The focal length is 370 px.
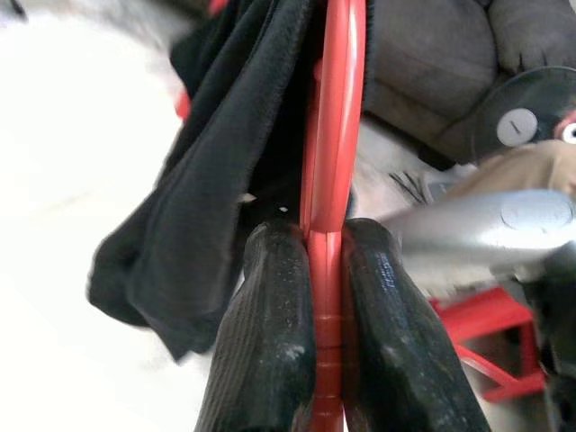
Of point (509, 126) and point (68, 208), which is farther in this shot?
point (509, 126)

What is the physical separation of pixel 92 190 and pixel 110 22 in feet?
2.06

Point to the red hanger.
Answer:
(331,181)

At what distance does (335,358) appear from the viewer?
0.242 ft

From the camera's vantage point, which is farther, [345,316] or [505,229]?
[505,229]

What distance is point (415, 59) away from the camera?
3.350 ft

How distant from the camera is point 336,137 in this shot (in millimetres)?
76

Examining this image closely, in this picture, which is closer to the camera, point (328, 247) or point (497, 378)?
point (328, 247)

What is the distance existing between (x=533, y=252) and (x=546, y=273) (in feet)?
0.07

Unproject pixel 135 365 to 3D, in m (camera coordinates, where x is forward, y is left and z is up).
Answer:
(0.705, 0.295, -0.291)

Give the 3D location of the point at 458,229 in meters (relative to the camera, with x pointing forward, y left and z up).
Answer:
(0.322, -0.150, -0.013)

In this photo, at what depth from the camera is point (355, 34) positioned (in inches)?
2.79

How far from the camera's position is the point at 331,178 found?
78 millimetres

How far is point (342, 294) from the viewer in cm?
7.6

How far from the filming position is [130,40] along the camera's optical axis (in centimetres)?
113.7

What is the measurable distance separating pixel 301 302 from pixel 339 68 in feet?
0.15

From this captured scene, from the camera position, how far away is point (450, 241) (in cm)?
32.5
